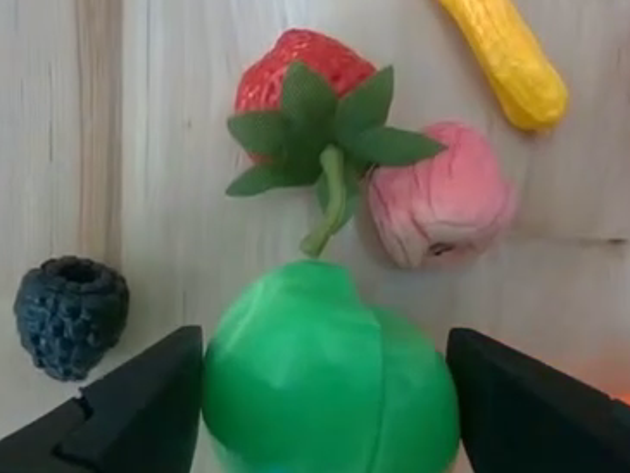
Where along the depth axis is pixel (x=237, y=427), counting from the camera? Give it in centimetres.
Looks like 8.6 cm.
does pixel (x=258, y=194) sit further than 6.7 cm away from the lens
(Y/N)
Y
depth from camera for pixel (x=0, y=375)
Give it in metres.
Pixel (x=0, y=375) sits about 0.122 m away.
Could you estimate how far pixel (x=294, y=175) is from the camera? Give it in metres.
That's 0.110 m.
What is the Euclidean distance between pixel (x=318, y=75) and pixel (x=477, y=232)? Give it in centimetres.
They're about 4.2 cm apart.
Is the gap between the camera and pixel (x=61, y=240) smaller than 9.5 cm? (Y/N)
N
